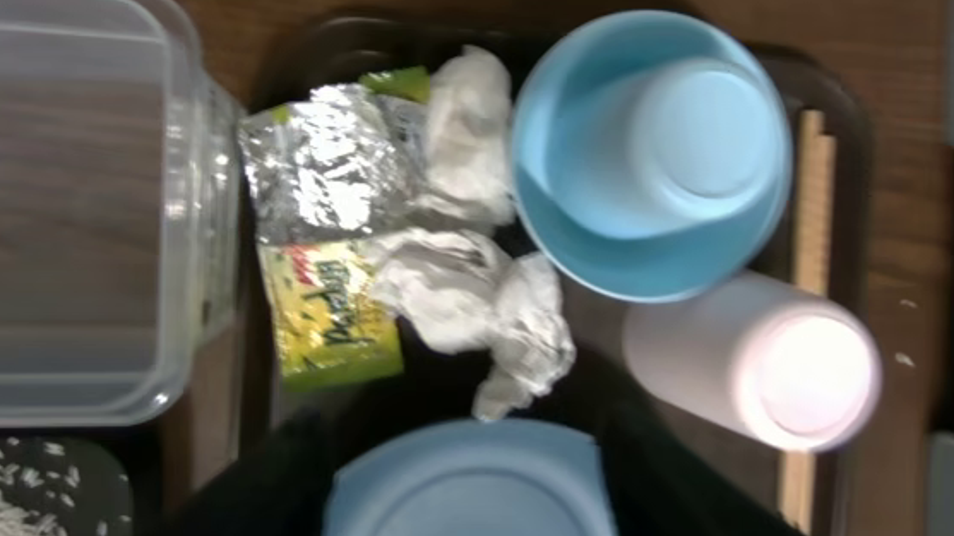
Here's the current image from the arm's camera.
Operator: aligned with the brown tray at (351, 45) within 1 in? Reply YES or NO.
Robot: NO
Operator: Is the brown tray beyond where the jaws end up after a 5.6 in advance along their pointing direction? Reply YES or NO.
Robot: YES
